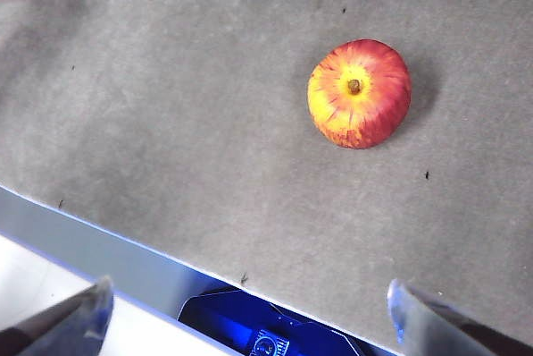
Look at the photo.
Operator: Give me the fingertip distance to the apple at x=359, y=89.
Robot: 18.8 cm.
